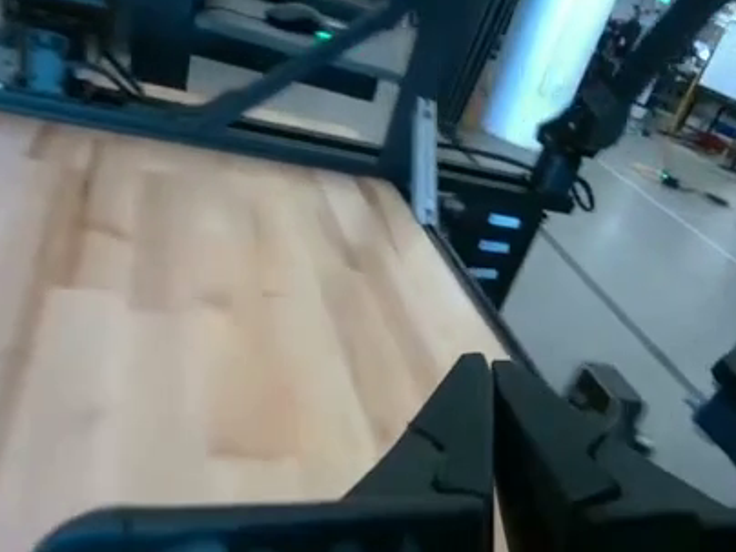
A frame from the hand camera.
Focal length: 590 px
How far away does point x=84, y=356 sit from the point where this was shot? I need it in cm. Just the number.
34.7
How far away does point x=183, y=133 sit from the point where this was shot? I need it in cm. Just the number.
63.9
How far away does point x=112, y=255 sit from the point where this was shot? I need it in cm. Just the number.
43.8
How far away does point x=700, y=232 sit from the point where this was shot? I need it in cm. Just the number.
409.3
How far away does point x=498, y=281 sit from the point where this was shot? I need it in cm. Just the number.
84.2
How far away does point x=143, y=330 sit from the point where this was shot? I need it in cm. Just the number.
37.9
